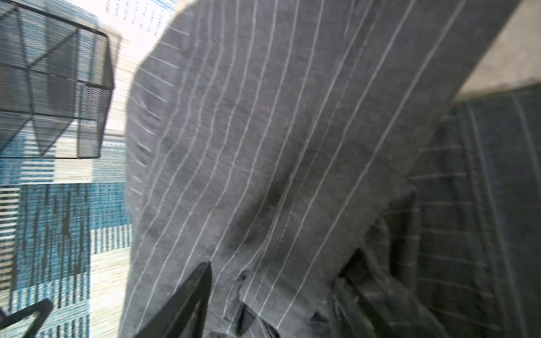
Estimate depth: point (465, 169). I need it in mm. 77 millimetres
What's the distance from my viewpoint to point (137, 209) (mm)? 139 millimetres
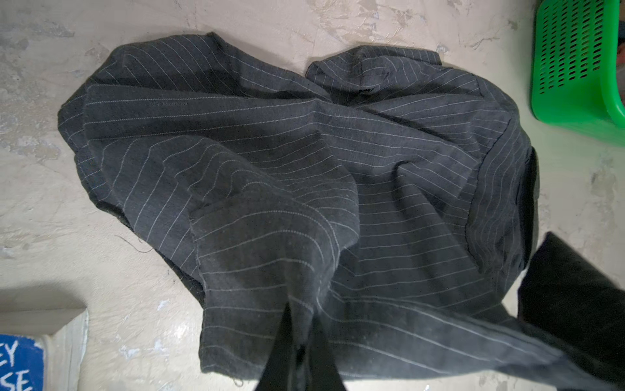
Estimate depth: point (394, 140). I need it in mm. 246 millimetres
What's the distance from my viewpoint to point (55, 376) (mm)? 170 millimetres
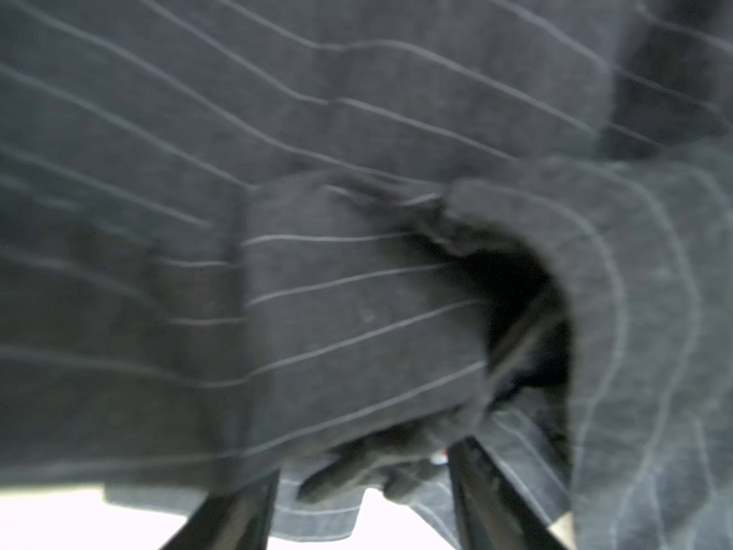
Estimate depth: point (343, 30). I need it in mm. 74 millimetres
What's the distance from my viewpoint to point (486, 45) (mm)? 75 millimetres
